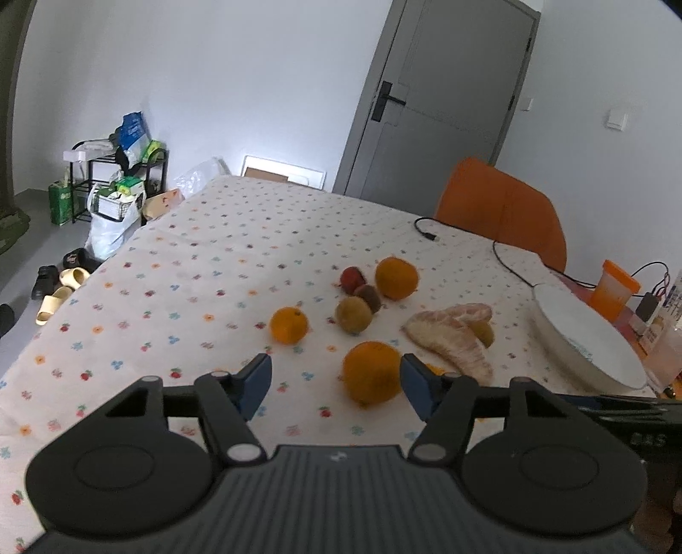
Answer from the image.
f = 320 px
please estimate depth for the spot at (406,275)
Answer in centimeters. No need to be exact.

Around 29cm.

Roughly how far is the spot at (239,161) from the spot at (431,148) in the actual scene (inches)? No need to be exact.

Somewhere around 42in.

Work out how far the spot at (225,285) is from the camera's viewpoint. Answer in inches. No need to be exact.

The camera is 10in from the spot at (225,285).

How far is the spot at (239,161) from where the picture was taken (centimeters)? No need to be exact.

160cm, roughly.

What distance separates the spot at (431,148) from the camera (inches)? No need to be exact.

Roughly 63in from the viewpoint.

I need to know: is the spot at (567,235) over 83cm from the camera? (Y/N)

Y.

